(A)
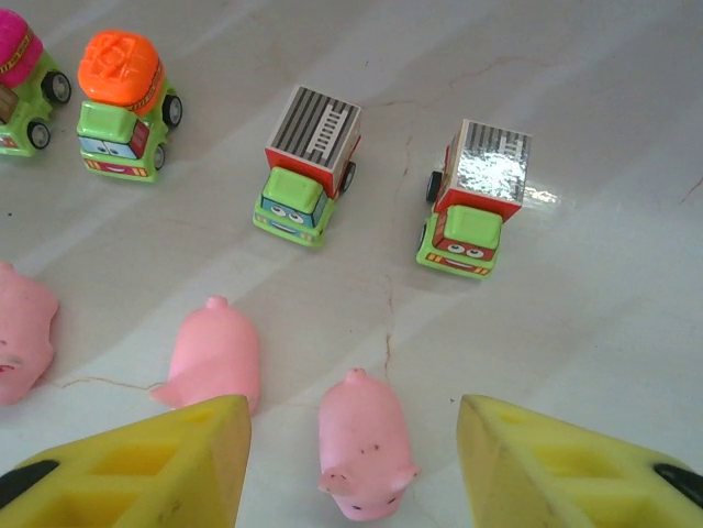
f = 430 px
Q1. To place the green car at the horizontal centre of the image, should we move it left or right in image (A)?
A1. right

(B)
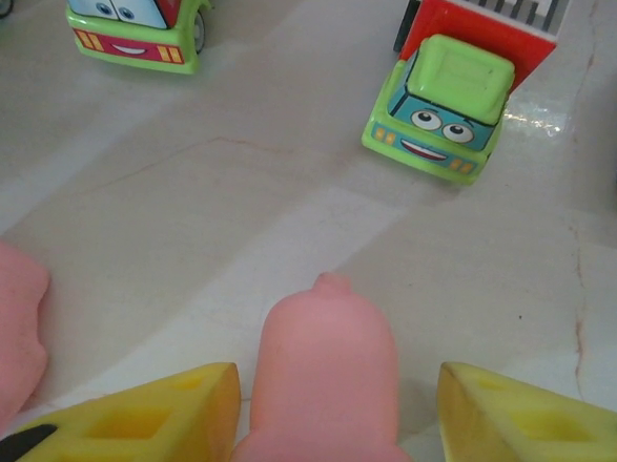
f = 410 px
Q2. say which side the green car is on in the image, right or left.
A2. right

